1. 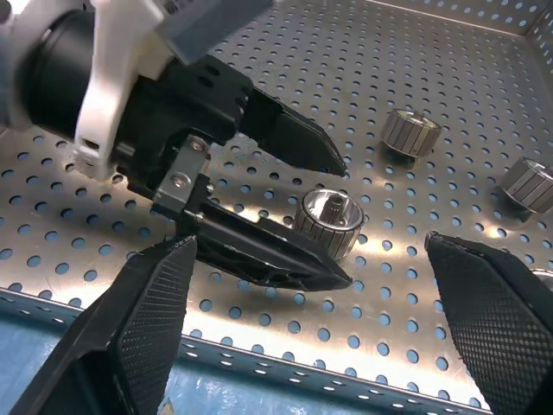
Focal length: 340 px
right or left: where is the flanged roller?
right

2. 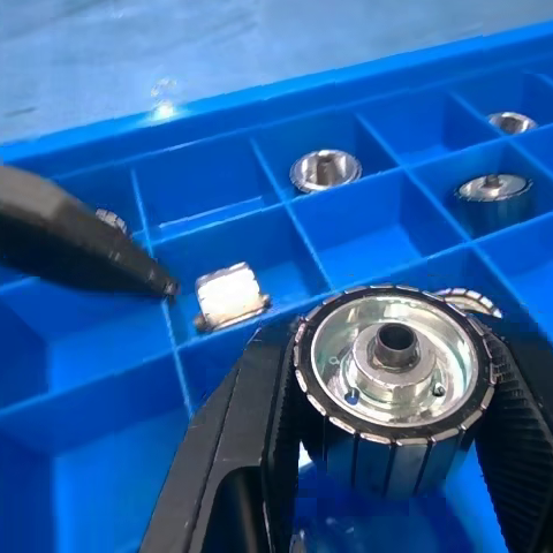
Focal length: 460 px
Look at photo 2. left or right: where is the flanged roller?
right

